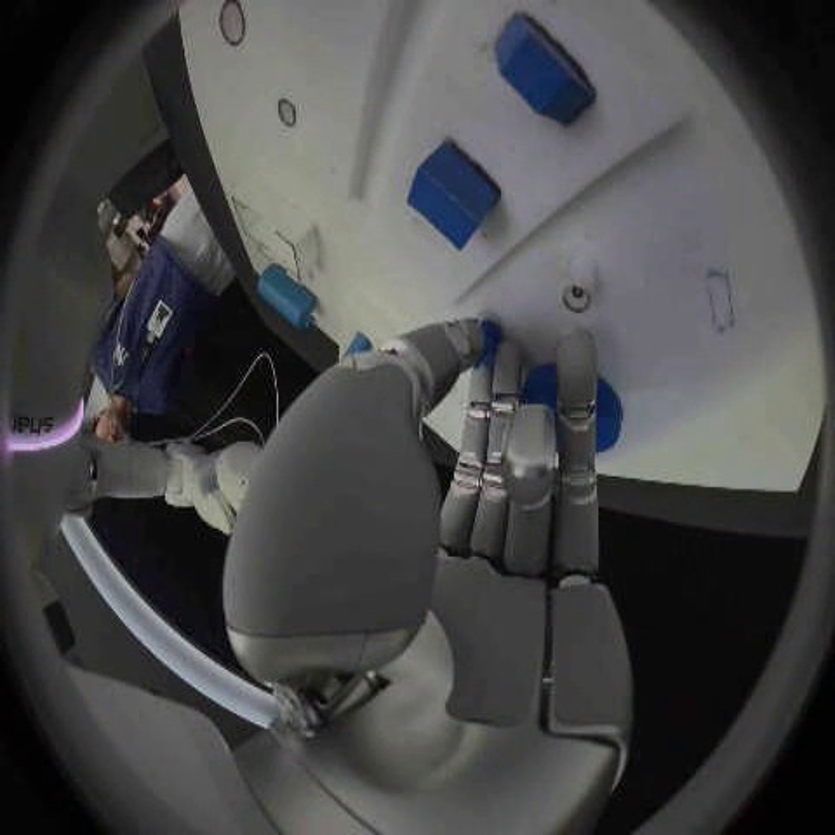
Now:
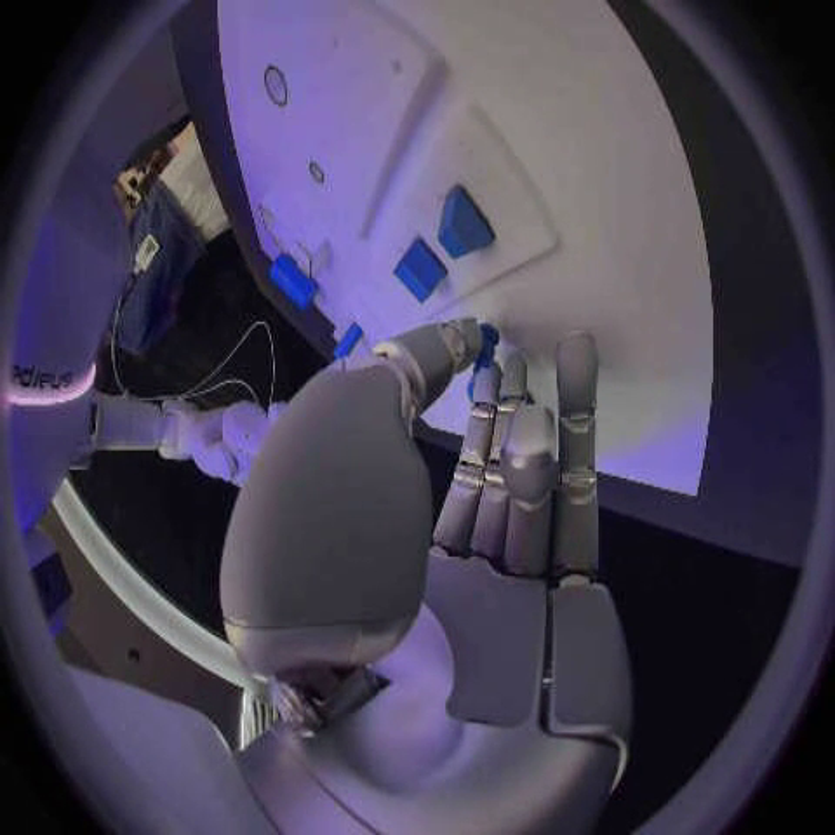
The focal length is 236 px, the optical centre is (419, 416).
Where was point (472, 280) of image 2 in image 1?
[538, 207]
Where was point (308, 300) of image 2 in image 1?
[304, 314]
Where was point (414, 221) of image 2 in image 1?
[433, 128]
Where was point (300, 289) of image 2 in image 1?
[293, 303]
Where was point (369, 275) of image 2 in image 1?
[370, 257]
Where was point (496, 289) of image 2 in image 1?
[574, 223]
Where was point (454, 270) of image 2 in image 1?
[507, 193]
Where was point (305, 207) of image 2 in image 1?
[281, 181]
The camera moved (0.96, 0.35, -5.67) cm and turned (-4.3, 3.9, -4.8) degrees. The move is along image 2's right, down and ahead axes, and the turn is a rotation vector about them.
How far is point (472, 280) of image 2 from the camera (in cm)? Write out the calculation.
Match in image 1: (538, 207)
Lens distortion: too large to triangulate
Depth ≈ 11.0 cm
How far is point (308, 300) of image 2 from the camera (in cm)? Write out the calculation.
Match in image 1: (304, 314)
Lens distortion: too large to triangulate
Depth ≈ 25.6 cm
